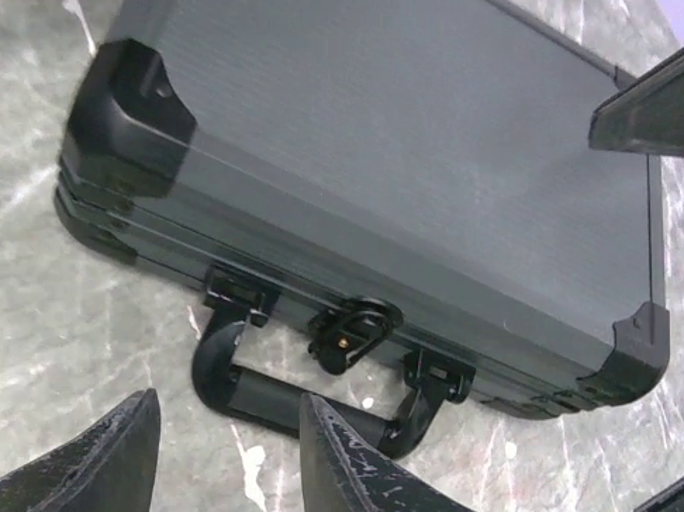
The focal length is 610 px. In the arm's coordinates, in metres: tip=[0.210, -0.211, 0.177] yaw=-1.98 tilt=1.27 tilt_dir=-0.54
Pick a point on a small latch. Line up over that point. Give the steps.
Small latch: at (348, 331)
Where the gripper would land: (107, 479)
Gap right in the picture ≈ 0.102 m
Gap up in the picture ≈ 0.072 m
Picture right, in the arm's axes = (cos(yaw), sin(yaw)) = (cos(-1.98), sin(-1.98)) = (-0.398, -0.917)
Picture up, in the arm's axes = (-sin(yaw), cos(yaw)) = (0.917, -0.398)
Move = gap right × picture right + gap up × picture up = 0.102 × (-0.398, -0.917) + 0.072 × (0.917, -0.398) = (0.025, -0.122) m
Goal = tip + move = (0.210, -0.211) + (0.025, -0.122) = (0.235, -0.333) m
Distance to move = √(0.025² + (-0.122)²) = 0.125 m
Lined up to begin with (within 0.02 m)? 0.125 ≥ 0.02, so no
